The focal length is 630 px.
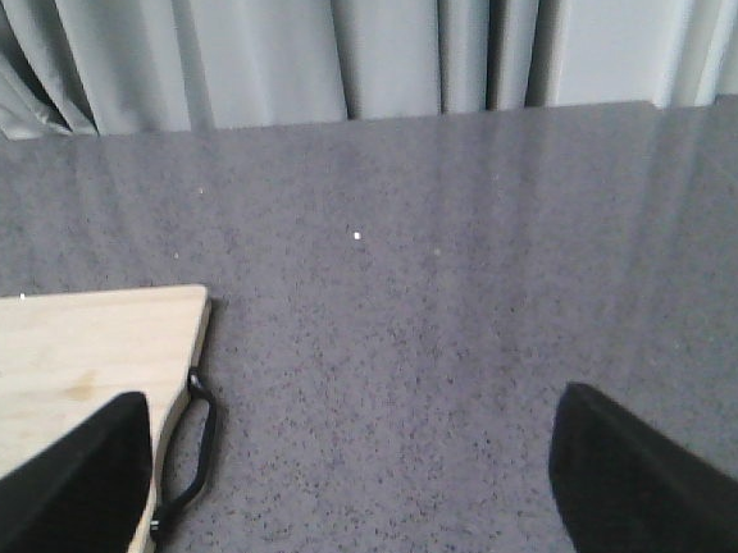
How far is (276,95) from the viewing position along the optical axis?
0.715 metres

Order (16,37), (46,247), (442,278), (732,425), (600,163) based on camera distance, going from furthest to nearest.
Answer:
(16,37)
(600,163)
(46,247)
(442,278)
(732,425)

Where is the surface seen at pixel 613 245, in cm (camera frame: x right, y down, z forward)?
(19.6, -2.5, 51.0)

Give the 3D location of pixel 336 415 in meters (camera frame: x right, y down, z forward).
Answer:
(-0.020, 0.085, 0.386)

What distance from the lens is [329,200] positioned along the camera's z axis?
58.9cm

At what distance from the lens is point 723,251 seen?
1.627 feet

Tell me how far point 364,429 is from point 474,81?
1.569ft

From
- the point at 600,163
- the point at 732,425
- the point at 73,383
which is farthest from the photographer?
the point at 600,163

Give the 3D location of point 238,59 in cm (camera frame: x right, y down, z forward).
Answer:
(-14.8, -24.7, 70.7)

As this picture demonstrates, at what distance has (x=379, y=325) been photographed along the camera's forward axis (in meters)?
0.448

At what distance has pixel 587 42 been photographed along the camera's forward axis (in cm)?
69.1

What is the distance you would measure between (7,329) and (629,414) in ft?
1.468

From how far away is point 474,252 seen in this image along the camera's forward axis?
0.511m

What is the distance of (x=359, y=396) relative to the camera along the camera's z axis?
0.397 m

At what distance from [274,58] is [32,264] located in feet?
1.093

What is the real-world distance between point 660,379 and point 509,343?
9.3 centimetres

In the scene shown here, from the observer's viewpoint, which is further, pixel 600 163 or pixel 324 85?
pixel 324 85

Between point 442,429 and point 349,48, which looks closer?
point 442,429

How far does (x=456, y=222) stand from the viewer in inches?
21.59

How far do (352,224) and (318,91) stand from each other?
23.4cm

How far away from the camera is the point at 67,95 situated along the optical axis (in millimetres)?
699

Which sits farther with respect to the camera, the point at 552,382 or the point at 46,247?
the point at 46,247

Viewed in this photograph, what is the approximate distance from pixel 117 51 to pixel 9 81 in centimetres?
11.9
